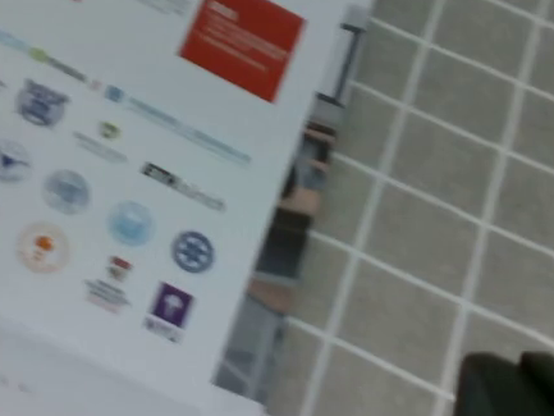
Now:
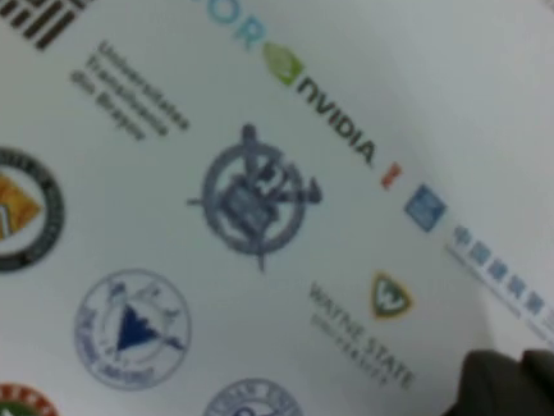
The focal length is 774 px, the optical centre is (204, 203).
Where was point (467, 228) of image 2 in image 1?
[135, 98]
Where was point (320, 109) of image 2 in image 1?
[58, 67]
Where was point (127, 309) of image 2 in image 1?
[2, 154]
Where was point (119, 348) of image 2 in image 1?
[3, 169]
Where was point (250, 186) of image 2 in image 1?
[38, 101]
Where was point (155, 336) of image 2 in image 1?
[15, 160]
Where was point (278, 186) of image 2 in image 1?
[50, 97]
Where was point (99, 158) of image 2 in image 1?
out of view
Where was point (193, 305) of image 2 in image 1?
[27, 147]
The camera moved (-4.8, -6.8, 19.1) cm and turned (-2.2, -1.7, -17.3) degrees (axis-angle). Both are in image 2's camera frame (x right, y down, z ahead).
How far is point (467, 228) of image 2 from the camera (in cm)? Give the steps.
Match in image 1: (135, 98)
Lens distortion: small
Corrected for the turn = (135, 98) rotated by (2.2, 1.7, 17.3) degrees = (196, 56)
Disparity in x = 196 - 467 = -271 px
Pixels from centre = 196 - 204 = -8 px
Depth = (focal length * move right - pixels from centre * move ahead) / disparity = (774 * (-4.8) - (-8) * 19.1) / (-271) = (-3715.2 - (-152.8)) / (-271) = -3562.4 / (-271) = 13.1 cm
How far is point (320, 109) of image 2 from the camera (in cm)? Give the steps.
Match in image 1: (58, 67)
Lens distortion: small
Corrected for the turn = (58, 67) rotated by (2.2, 1.7, 17.3) degrees = (132, 3)
Disparity in x = 132 - 320 = -188 px
Pixels from centre = 132 - 204 = -72 px
Depth = (focal length * move right - pixels from centre * move ahead) / disparity = (774 * (-4.8) - (-72) * 19.1) / (-188) = (-3715.2 - (-1375.2)) / (-188) = -2340 / (-188) = 12.4 cm
